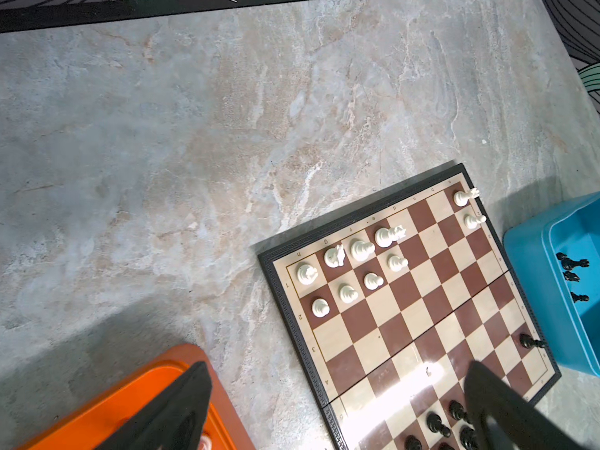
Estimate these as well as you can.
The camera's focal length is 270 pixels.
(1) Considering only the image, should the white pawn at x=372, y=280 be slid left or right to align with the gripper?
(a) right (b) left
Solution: (b) left
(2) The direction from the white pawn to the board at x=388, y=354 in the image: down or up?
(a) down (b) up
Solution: (a) down
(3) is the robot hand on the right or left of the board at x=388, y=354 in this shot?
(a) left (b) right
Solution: (a) left
